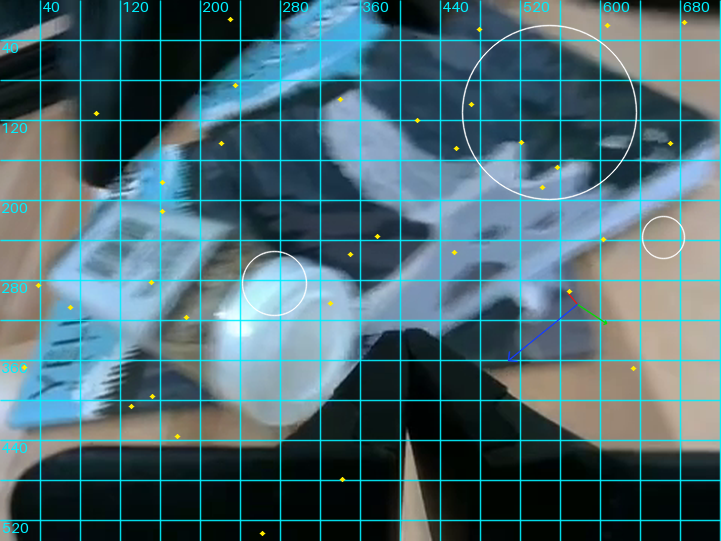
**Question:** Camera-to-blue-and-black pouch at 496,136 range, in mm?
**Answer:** 185

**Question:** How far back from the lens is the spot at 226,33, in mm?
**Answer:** 155

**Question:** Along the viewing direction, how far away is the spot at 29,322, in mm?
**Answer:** 227

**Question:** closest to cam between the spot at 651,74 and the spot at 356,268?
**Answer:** spot at 356,268

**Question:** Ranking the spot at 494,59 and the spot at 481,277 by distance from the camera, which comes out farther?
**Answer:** spot at 494,59

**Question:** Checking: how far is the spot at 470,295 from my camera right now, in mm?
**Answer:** 154

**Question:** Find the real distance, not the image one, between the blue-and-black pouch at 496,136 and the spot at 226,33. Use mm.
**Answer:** 102

